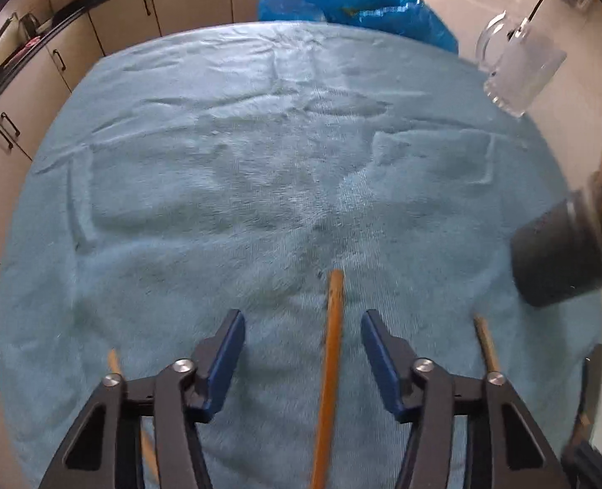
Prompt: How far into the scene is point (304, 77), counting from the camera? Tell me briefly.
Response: The range from the camera to point (304, 77) is 20.7 centimetres.

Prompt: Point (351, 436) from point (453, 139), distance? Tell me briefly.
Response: Taking depth into account, point (351, 436) and point (453, 139) are 25.1 centimetres apart.

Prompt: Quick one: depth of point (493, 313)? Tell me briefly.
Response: The z-distance from the camera to point (493, 313) is 14.2 centimetres.

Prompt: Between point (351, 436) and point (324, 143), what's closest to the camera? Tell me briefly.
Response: For point (351, 436) versus point (324, 143), closer to the camera is point (351, 436).

